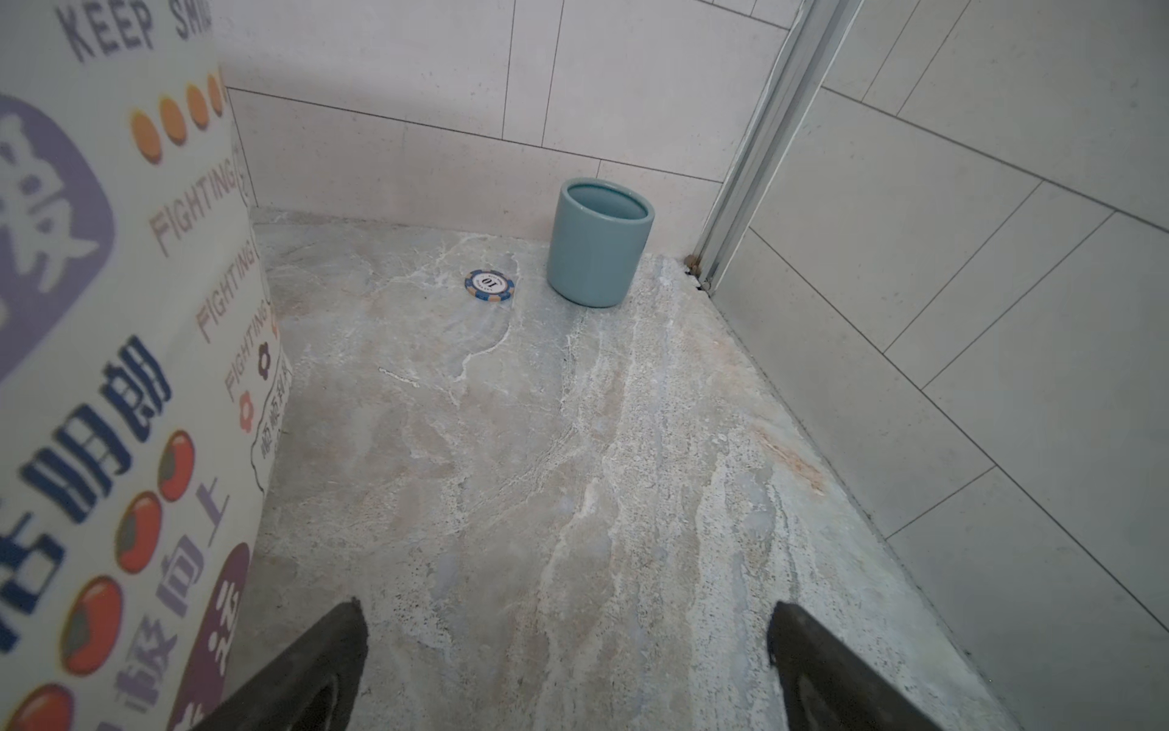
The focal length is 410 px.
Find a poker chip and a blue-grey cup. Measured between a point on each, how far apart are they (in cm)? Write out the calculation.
Poker chip: pixel (489, 286), depth ≈ 33.3 cm
Blue-grey cup: pixel (598, 240), depth ≈ 30.5 cm
Difference in the image plane ≈ 9.0 cm
Depth difference = 33.3 - 30.5 = 2.8 cm
Distance = √(difference in the image plane² + depth difference²) = √(9.0² + 2.8²) = 9.4 cm
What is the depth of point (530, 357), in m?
0.288
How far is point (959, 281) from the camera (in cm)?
27.1
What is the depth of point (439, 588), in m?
0.176
